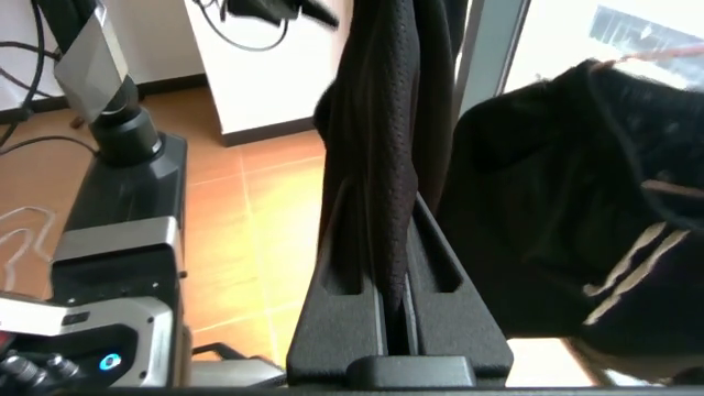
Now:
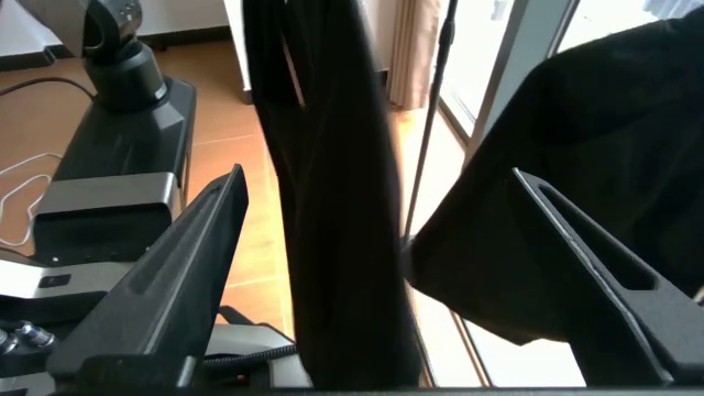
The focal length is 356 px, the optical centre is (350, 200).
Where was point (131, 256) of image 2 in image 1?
[139, 292]
